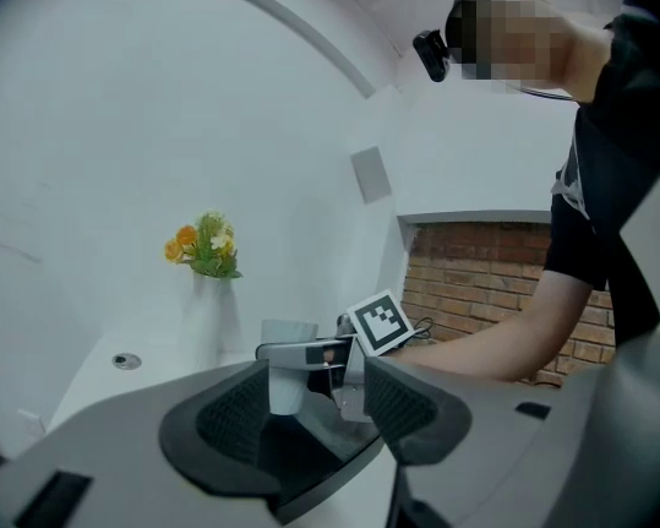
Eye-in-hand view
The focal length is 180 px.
From where the picture was taken, the cup at <284, 376> is about 19.9 cm away.
The extra depth of the spot at <265, 273> over the spot at <361, 316> is 33.9 cm.
Seen from the camera, the spot at <350, 418> lies at a depth of 18.3 cm.
